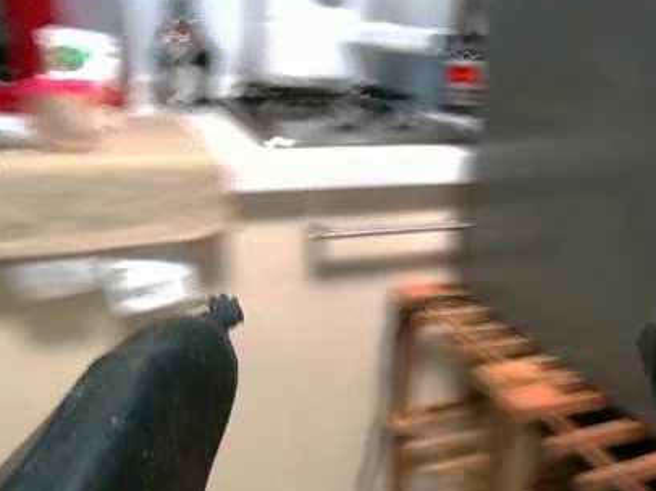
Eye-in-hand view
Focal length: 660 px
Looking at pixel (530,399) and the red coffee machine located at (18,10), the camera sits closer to pixel (530,399).
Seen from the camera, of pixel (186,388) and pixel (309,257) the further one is pixel (309,257).
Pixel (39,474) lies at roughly 63 millimetres from the camera.
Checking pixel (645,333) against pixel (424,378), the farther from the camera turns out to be pixel (424,378).
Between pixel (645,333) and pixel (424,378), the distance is 783 millimetres.
